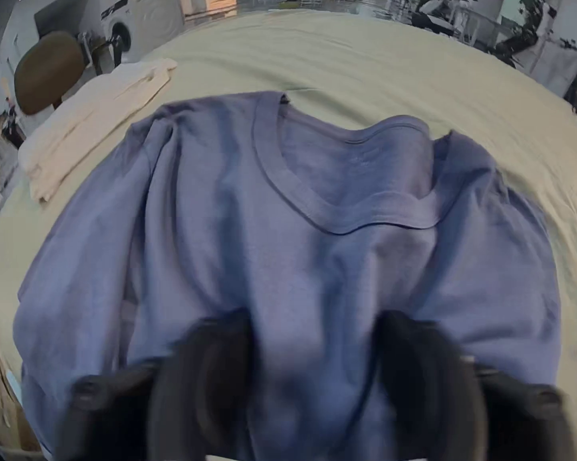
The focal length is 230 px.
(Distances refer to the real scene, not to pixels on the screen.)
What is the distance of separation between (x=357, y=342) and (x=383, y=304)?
3.2 centimetres

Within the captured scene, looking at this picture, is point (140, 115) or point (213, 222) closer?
point (213, 222)

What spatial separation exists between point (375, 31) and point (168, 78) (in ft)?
1.533

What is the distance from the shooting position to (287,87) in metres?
0.204

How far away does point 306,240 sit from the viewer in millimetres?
144

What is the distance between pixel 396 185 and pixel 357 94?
0.135 metres

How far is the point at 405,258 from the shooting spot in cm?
12.9

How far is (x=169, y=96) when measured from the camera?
0.222 meters

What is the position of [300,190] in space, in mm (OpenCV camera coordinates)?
(7, -26, 147)

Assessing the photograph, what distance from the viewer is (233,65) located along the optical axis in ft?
0.824

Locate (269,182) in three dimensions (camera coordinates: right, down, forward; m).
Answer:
(-0.012, -0.029, 0.132)

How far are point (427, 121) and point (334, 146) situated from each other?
0.348 ft

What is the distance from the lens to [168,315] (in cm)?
10.2

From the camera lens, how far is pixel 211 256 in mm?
119

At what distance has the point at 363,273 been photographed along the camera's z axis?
0.120 meters

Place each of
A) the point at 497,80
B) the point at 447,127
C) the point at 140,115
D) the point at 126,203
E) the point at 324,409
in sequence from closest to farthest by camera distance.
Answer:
the point at 324,409, the point at 126,203, the point at 447,127, the point at 140,115, the point at 497,80

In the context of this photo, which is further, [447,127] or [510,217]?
[447,127]

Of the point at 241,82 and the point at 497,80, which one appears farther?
the point at 497,80

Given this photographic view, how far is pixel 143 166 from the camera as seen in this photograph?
13.5 centimetres

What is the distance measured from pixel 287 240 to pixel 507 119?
0.341m

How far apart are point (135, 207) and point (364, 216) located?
14.7 centimetres

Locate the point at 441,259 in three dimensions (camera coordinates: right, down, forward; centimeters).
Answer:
(10.1, 2.1, 12.8)

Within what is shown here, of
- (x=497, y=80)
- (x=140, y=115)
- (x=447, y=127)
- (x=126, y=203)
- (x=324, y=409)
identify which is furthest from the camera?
(x=497, y=80)
